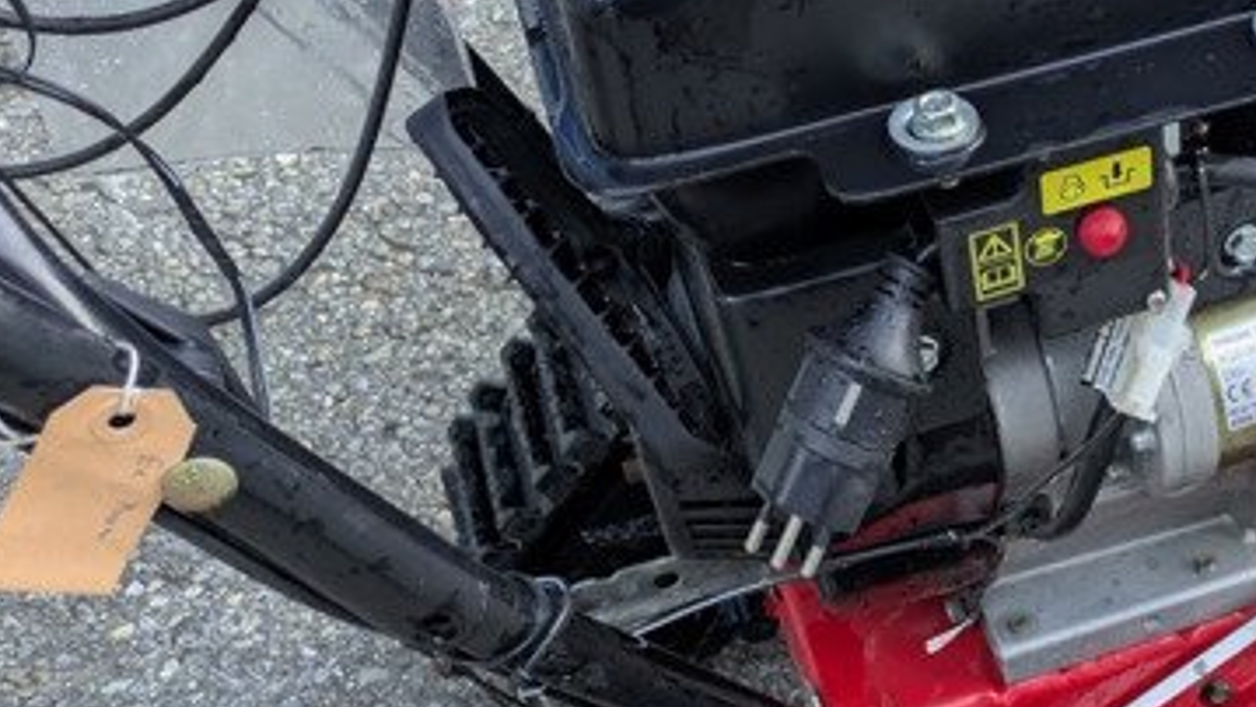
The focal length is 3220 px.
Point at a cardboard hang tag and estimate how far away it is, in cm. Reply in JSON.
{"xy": [85, 495], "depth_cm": 91.3}
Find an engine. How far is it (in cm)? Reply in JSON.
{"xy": [1005, 96], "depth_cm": 98.9}
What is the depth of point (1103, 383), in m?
1.070
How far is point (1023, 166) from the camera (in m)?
1.000
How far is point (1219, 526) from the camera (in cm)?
122.2
